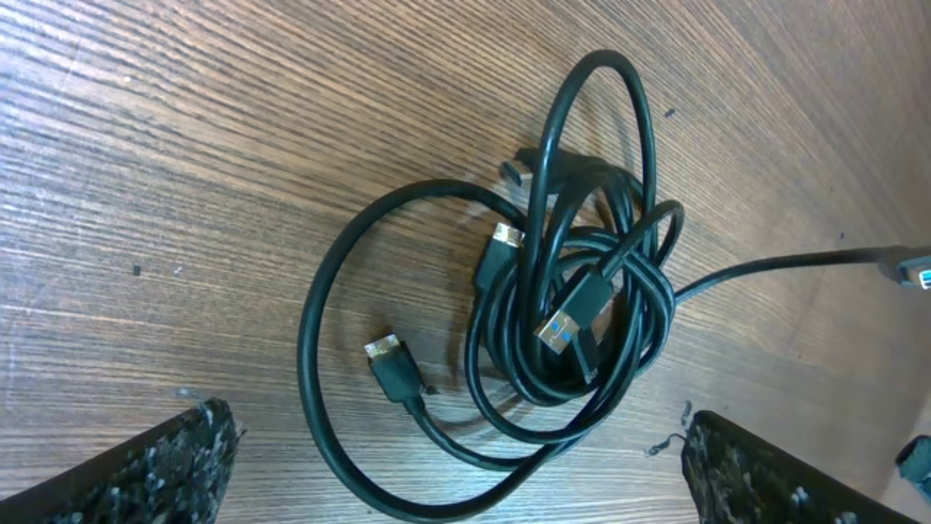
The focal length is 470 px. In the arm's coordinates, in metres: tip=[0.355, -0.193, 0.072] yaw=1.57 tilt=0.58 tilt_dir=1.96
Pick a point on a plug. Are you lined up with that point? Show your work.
Plug: at (393, 364)
Spot straight below the gripper: (337, 307)
Error right in the image ≈ 0.015 m
Error up in the image ≈ -0.021 m
Image right, in the arm's axes = (cos(yaw), sin(yaw)) = (cos(1.57), sin(1.57)) = (0.001, 1.000)
Image up, in the arm's axes = (-sin(yaw), cos(yaw)) = (-1.000, 0.001)
Move = error right · image right + error up · image up = 0.015 · (0.001, 1.000) + (-0.021) · (-1.000, 0.001) = (0.021, 0.015) m
Goal = tip + move = (0.355, -0.193) + (0.021, 0.015) = (0.376, -0.178) m
Length of the move = √(0.021² + 0.015²) = 0.026 m
Lined up (within 0.02 m)? 0.026 ≥ 0.02, so no
